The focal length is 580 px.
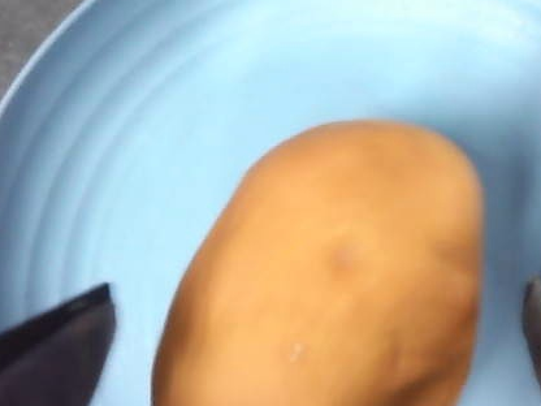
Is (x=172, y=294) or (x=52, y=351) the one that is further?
(x=172, y=294)

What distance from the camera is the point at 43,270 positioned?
0.542 feet

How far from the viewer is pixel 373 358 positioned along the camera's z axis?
97 mm

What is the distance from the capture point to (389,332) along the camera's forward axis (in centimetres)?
9.7

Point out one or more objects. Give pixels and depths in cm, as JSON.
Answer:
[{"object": "orange-brown potato", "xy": [337, 253], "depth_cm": 10.0}, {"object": "light-blue plate", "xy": [286, 20], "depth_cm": 16.3}]

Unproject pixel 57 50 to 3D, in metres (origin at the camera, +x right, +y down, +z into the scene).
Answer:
(-0.056, -0.040, 0.159)

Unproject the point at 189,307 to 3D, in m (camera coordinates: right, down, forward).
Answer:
(-0.015, 0.019, 0.110)

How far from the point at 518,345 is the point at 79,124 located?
12.9 cm

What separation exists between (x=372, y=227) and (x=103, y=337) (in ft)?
0.204

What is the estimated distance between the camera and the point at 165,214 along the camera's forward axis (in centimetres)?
16.5

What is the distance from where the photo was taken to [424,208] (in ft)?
0.336

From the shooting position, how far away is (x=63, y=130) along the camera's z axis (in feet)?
0.541

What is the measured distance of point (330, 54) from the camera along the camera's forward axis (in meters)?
0.162

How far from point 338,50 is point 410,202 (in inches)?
2.89

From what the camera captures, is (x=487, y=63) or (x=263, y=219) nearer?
(x=263, y=219)

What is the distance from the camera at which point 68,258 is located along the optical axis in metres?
0.166

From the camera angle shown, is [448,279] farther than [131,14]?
No
